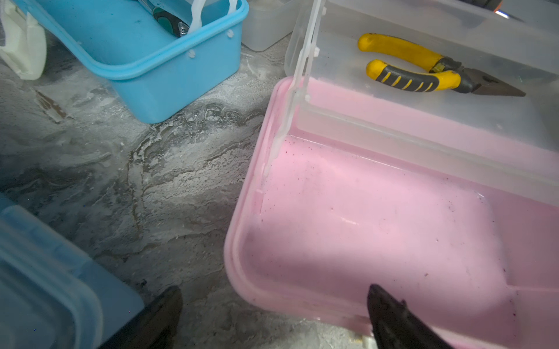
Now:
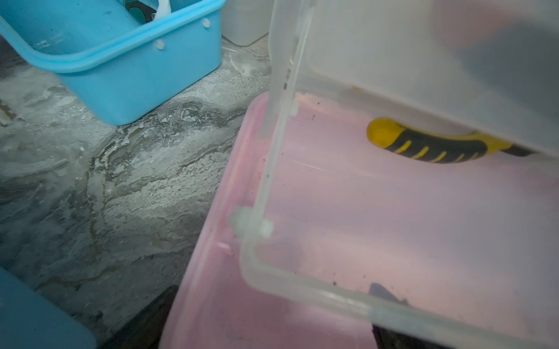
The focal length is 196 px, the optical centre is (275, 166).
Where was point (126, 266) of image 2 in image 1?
[164, 244]
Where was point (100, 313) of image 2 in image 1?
[144, 281]
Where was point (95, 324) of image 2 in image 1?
[141, 290]
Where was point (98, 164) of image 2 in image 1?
[136, 157]
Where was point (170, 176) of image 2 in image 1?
[198, 168]
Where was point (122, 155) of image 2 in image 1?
[156, 150]
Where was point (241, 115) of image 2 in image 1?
[258, 114]
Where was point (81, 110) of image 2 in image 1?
[119, 109]
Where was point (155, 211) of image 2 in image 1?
[186, 198]
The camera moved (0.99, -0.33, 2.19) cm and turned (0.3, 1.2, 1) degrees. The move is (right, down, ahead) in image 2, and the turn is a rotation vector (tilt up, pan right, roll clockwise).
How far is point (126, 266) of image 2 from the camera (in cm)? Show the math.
Match in image 1: (164, 244)
Lens distortion: small
With the camera's turn undone = (164, 244) rotated by (-0.3, -1.2, -1) degrees = (160, 248)
Parallax in x = 160 - 126 = 34 px
Pixels from centre = 160 - 275 = -115 px
Depth = (focal length * move right - pixels from centre * move ahead) / parallax = (196 * 0.99 - (-115) * 2.19) / 34 = (194.04 - (-251.85)) / 34 = 445.89 / 34 = 13.1 cm
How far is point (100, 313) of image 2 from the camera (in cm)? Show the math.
Match in image 1: (144, 281)
Lens distortion: small, but non-square pixels can throw off triangulation
Estimated depth: about 12.3 cm
